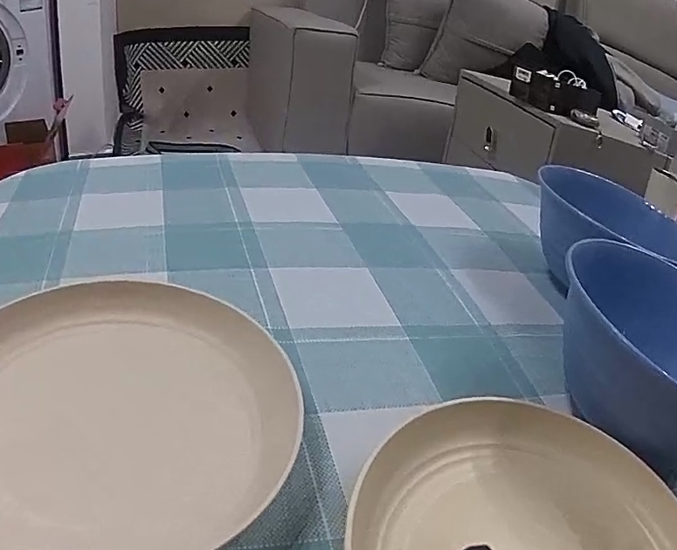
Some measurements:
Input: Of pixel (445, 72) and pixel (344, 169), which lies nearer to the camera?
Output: Pixel (344, 169).
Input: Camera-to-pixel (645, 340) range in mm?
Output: About 350 millimetres.
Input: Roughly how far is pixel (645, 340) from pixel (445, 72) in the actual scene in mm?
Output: About 1685 millimetres.
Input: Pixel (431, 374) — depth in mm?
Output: About 323 millimetres.
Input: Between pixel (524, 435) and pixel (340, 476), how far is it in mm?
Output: About 103 millimetres.
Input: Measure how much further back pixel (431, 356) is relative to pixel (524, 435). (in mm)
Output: About 71 millimetres.
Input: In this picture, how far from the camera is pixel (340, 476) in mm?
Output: About 244 millimetres.
